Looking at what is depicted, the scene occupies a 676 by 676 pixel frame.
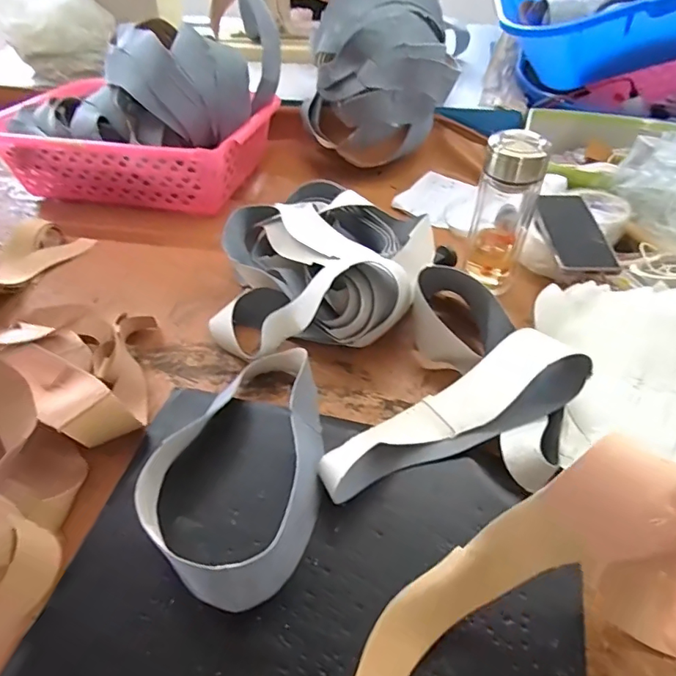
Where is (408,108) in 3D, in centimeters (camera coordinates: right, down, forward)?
(11.8, -38.5, 81.6)

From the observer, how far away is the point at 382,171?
3.079 feet

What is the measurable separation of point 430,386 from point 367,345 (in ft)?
0.306

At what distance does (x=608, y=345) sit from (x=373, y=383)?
26.1 centimetres

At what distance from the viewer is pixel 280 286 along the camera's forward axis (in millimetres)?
598

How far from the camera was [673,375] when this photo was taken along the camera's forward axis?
20.39 inches

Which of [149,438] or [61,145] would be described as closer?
[149,438]

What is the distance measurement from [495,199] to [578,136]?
0.280 metres

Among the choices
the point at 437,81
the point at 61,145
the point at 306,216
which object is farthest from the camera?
the point at 437,81

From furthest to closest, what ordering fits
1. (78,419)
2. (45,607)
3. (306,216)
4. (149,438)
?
(306,216), (149,438), (78,419), (45,607)

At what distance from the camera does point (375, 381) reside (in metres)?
0.558

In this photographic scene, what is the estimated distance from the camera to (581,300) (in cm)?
55.8

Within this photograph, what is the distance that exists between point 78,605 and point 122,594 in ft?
0.111

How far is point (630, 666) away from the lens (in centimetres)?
37.1

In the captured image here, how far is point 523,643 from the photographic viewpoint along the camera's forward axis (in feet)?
1.194

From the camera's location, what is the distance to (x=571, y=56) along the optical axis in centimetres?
85.3

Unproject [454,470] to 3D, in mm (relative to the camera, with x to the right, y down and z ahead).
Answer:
(110, 126, 462)

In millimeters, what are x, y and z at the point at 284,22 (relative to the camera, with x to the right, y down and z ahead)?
(-120, -700, 1078)

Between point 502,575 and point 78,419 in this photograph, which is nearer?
point 502,575

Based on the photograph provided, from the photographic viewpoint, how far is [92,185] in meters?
0.769

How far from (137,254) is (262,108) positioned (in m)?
0.336

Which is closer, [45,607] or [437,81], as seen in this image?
[45,607]

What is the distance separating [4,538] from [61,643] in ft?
0.299
